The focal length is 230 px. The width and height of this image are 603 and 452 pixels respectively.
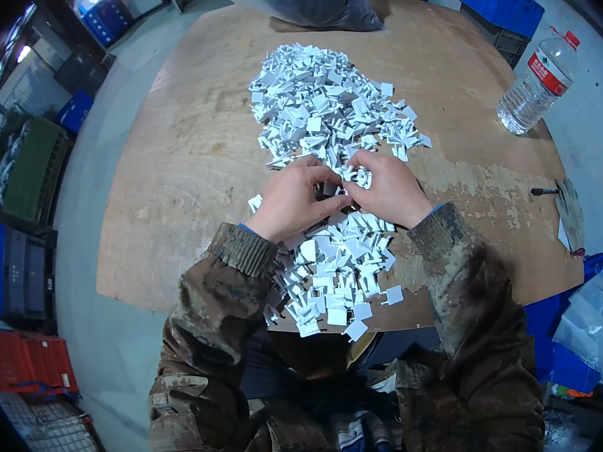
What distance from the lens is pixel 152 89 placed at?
543mm

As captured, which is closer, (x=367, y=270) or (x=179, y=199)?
(x=367, y=270)

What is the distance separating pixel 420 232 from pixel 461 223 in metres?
0.070

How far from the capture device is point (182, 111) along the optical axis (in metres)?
0.478

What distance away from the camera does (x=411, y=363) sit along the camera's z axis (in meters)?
0.307

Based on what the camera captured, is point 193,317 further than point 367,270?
No

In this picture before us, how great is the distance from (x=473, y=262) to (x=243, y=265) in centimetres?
28.7

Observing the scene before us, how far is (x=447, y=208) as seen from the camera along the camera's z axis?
266 millimetres

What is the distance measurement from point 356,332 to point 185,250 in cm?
31.8

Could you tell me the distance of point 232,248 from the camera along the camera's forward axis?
0.281 m

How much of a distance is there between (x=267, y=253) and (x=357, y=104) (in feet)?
0.947

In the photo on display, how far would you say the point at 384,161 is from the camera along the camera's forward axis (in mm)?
277

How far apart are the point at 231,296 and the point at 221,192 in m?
0.196

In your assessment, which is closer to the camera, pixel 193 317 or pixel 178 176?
pixel 193 317

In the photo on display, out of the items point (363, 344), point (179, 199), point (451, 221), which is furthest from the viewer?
point (363, 344)

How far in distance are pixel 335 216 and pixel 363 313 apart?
149 mm

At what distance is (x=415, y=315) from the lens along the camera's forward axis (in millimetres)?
300

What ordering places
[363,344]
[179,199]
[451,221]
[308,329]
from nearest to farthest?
[451,221], [308,329], [179,199], [363,344]

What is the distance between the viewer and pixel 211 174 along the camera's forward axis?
1.341 feet

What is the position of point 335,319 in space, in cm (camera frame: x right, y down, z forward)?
(4.8, 13.4, 30.9)

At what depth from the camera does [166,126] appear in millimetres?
472

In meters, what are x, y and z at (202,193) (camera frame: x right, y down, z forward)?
(-0.185, -0.061, 0.401)

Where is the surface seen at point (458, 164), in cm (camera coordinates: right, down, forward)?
(29.0, -11.4, 34.8)
